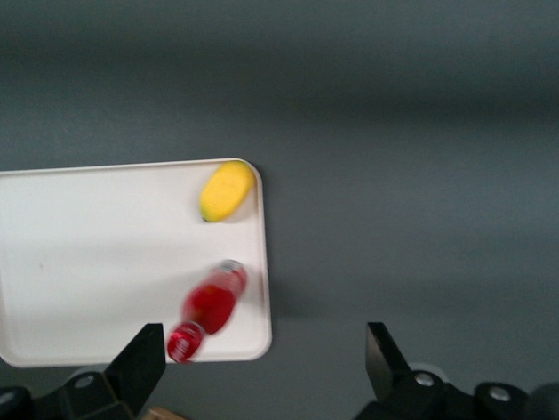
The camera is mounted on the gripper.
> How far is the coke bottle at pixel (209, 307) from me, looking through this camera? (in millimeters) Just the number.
344
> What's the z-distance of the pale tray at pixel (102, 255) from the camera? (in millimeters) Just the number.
459
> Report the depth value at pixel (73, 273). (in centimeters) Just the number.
46.2
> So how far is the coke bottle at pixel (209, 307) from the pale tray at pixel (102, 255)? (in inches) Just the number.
8.1
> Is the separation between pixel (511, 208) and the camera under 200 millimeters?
No.
